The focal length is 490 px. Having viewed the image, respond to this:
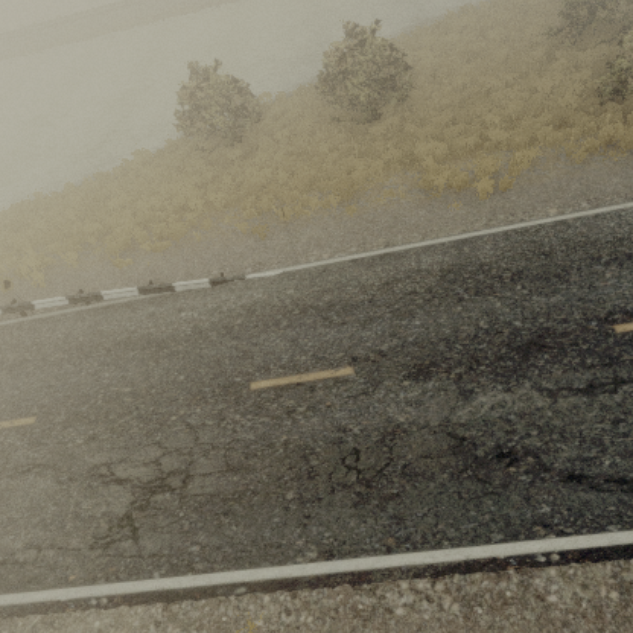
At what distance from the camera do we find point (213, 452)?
31.9 ft

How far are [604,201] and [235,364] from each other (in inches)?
399

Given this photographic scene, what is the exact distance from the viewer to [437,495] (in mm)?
8573

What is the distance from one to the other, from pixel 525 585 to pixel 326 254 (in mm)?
8476

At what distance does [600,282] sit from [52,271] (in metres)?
15.2

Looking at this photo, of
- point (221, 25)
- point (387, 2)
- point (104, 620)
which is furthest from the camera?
point (221, 25)

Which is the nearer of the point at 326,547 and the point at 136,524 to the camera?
the point at 326,547

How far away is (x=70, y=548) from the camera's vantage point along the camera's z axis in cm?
900

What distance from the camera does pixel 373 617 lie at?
7.77m

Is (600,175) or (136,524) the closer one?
(136,524)

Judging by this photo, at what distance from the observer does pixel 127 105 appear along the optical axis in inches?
958

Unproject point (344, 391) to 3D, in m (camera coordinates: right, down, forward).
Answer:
(0.54, 1.52, 10.10)

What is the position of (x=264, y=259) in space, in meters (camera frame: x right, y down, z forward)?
(-1.53, -1.64, 13.68)

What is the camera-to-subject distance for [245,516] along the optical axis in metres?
8.85

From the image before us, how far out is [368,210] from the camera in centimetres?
1426

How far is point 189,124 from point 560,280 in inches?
533

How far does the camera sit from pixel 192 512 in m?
9.06

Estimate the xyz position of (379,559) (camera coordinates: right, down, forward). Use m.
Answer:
(0.98, 3.89, 8.13)

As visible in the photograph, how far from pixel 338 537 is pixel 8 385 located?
904 centimetres

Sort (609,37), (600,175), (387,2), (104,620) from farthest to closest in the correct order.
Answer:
(387,2)
(609,37)
(600,175)
(104,620)

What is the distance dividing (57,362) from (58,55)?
31976 millimetres

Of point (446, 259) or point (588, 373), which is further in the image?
point (446, 259)

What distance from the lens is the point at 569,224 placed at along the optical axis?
40.1 ft
